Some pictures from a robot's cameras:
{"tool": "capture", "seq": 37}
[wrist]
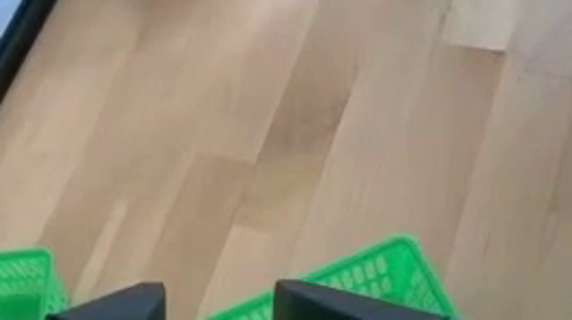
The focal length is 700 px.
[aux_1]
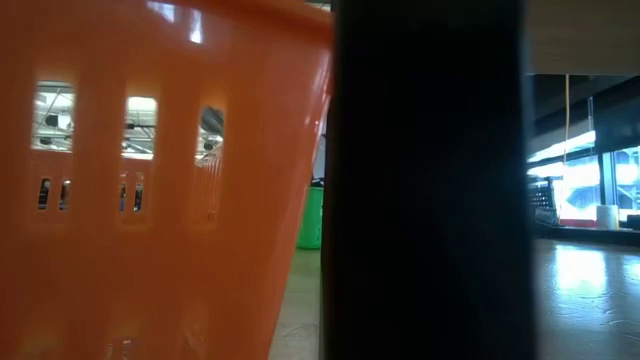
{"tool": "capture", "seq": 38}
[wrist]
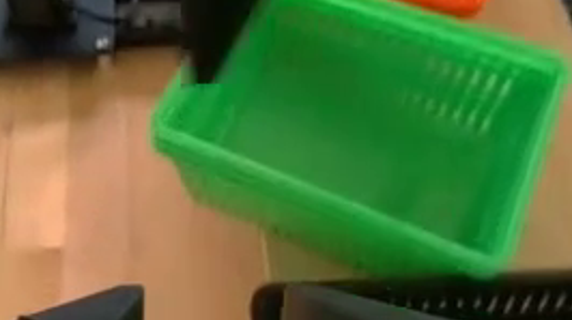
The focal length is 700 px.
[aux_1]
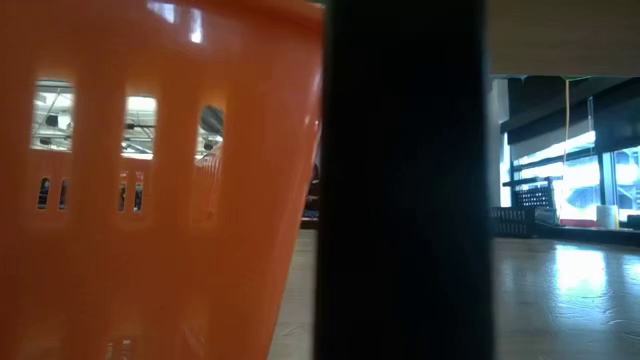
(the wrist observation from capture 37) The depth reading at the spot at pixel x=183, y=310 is 18.3 inches.
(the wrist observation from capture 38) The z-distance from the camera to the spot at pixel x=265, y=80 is 15.8 inches.
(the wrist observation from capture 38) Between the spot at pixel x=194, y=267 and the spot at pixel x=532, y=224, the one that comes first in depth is the spot at pixel x=532, y=224.
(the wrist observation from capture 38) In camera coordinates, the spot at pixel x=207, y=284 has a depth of 19.6 inches.
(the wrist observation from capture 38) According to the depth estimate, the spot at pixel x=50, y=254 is 19.5 inches from the camera.
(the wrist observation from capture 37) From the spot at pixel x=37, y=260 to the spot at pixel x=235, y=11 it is 10.4 inches.
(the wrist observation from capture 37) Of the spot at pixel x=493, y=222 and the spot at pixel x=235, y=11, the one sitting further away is the spot at pixel x=235, y=11.
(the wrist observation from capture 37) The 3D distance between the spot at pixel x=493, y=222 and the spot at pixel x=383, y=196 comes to 2.7 inches.
